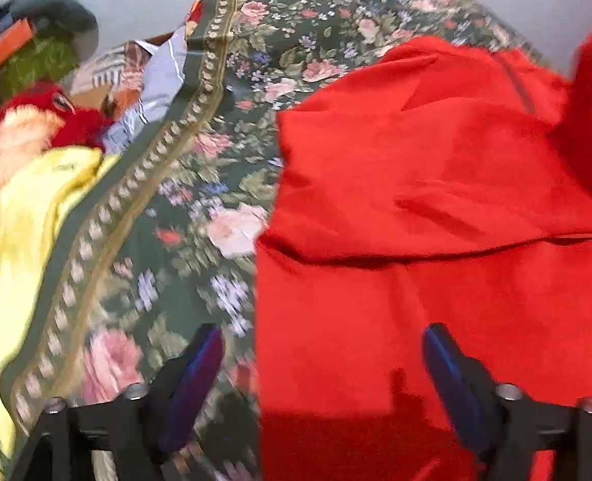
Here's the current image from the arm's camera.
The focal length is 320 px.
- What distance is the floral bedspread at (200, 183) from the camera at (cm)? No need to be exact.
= 30
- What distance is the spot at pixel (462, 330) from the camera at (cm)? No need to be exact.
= 16
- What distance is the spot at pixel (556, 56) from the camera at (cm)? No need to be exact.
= 113
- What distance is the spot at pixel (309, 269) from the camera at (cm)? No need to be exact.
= 21
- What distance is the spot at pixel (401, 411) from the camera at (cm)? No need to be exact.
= 14
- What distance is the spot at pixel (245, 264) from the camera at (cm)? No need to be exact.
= 22
